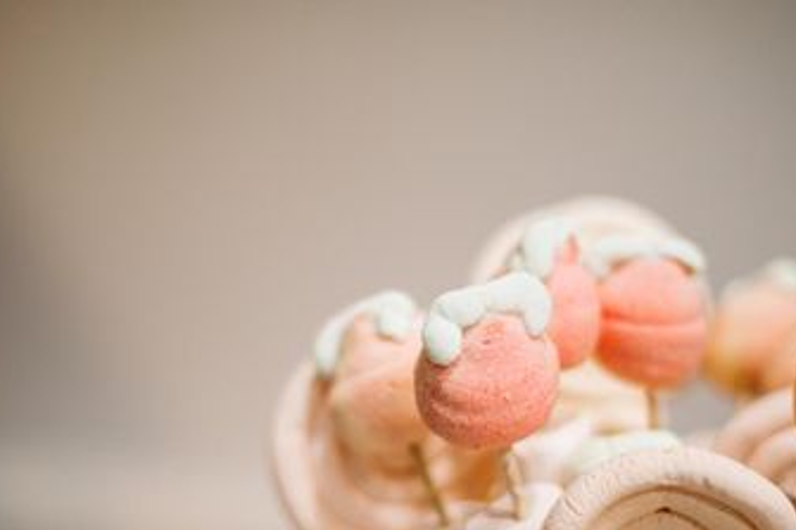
real length of the sugar coating at <483, 305>, in cm? A rough figure will do. Tell me briefly. 3 centimetres, roughly.
Planning a pinch grasp: is the candy stick in glass at <488, 364> narrower than the 7.8 centimetres finger gap? Return a boolean. True
How far is the sugar coating at <483, 305> from me, looking through this camera, in cm? A rough figure will do. Tell me briefly. 42 centimetres, roughly.
